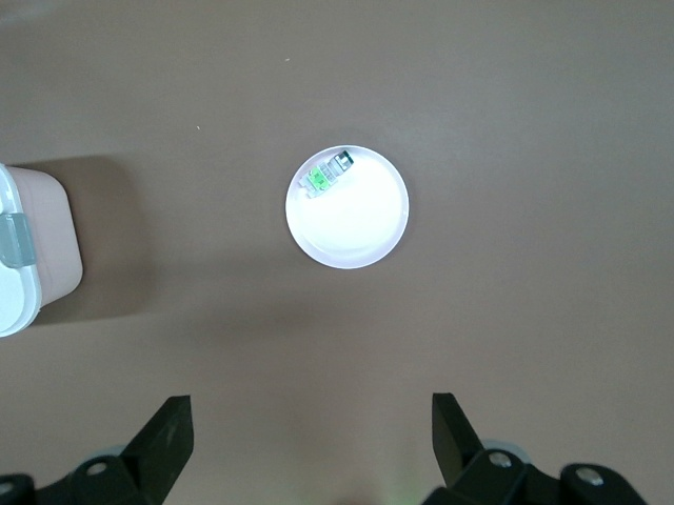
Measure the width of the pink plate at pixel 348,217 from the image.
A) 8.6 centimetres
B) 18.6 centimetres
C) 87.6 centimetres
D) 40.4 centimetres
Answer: B
